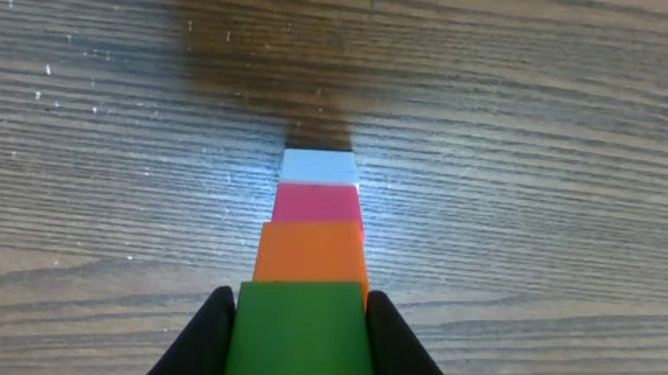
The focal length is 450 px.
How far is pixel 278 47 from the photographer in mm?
150

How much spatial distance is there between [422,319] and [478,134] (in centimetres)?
8.8

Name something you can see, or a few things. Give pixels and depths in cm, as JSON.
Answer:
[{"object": "green cube", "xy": [300, 341], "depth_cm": 7.5}, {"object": "orange cube", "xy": [310, 251], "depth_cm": 10.3}]

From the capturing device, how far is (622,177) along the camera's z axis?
17.8cm

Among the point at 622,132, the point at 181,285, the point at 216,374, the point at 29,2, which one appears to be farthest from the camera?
the point at 181,285

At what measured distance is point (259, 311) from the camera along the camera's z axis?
8.0 centimetres

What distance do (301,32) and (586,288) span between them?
16.2 cm

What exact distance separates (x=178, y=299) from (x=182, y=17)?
11.9 centimetres

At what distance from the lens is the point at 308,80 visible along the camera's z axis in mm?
155

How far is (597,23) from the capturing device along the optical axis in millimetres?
152

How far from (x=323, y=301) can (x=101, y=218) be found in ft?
0.431

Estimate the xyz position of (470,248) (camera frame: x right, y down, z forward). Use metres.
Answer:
(0.056, 0.025, 0.189)

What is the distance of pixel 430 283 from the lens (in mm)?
197

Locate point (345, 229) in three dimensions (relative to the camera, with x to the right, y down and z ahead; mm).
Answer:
(3, 10, 110)

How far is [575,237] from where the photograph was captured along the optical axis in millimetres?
189

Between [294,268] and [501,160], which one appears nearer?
[294,268]

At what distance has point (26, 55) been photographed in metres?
0.146

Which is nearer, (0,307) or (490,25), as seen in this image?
(490,25)
